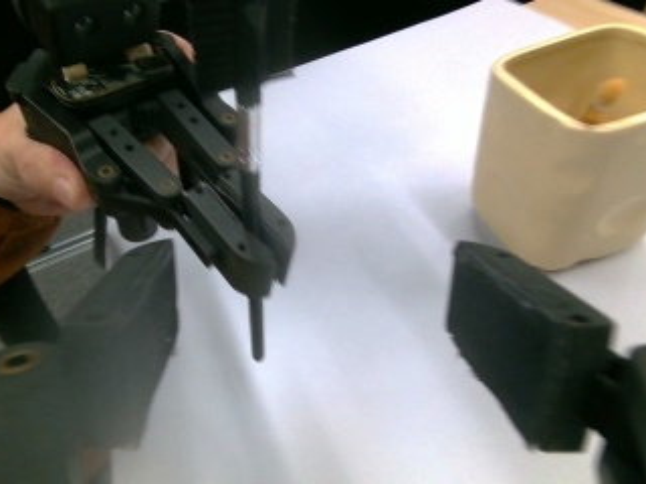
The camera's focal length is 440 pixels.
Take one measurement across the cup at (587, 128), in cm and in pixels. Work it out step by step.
Real size ≈ 12.9 cm
Edges: (587, 29), (587, 259)
Size in pixels = 259 − 29 = 230 px
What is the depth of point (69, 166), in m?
0.17
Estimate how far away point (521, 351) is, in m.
0.07
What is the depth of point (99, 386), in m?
0.06
